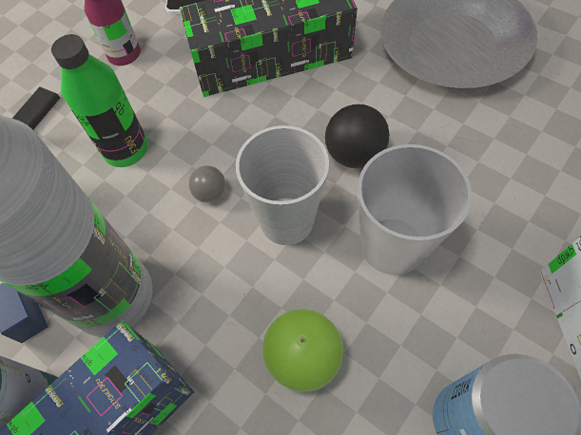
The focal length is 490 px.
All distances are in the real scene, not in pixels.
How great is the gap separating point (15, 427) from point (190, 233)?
0.794ft

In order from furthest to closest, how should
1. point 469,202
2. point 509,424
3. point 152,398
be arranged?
1. point 469,202
2. point 152,398
3. point 509,424

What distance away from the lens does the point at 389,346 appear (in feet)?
1.520

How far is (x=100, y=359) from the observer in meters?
0.370

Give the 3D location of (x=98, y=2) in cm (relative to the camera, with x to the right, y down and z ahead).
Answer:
(-22.1, -24.8, 55.7)

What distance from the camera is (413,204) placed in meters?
0.488

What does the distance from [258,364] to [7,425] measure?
211mm

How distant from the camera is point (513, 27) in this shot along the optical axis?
0.617 metres

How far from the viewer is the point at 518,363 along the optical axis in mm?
336

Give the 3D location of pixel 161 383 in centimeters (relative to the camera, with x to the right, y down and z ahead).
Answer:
(-9.7, 12.4, 36.2)

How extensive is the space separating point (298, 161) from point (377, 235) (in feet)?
0.376

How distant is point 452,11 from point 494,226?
0.982 feet

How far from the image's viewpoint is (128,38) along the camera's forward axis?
2.001 ft

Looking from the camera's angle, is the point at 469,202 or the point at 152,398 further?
the point at 469,202

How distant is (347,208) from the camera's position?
0.530 meters

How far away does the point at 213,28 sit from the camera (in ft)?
1.809

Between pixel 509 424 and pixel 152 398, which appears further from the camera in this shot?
pixel 152 398
